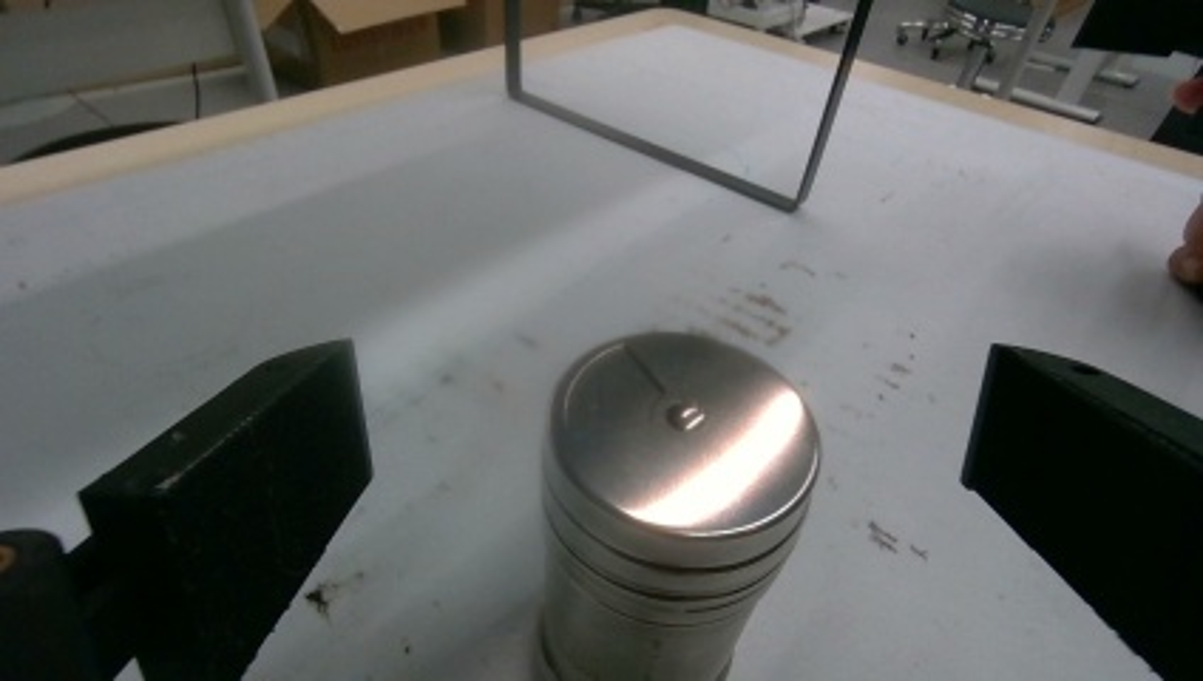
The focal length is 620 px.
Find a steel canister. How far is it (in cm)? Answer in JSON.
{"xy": [682, 435], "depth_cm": 8.7}
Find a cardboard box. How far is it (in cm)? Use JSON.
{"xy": [339, 41], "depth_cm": 194.0}
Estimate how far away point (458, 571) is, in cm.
15.2
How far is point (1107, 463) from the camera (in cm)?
7.0
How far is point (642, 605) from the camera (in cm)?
8.7
